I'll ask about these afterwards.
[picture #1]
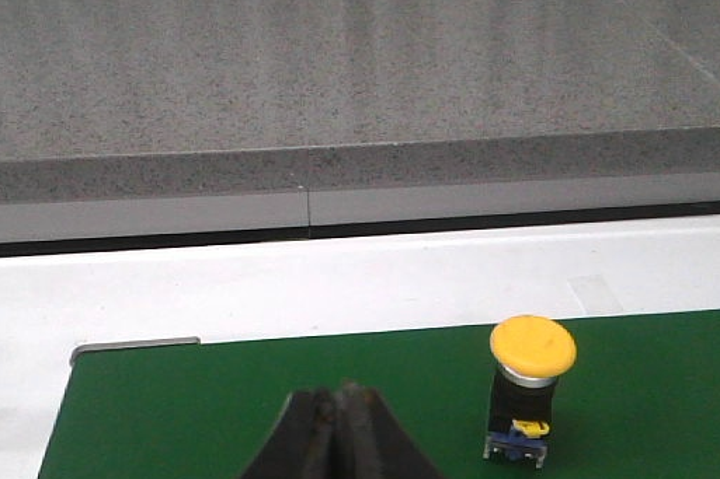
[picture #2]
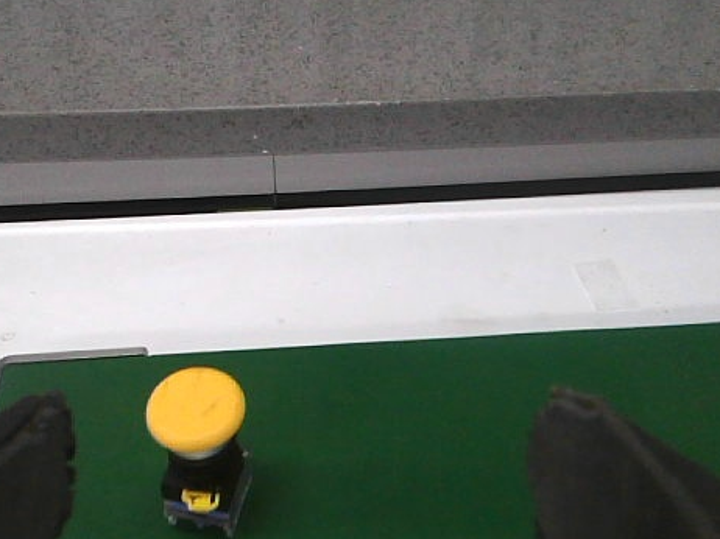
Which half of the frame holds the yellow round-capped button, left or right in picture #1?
right

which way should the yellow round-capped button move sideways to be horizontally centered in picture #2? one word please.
right

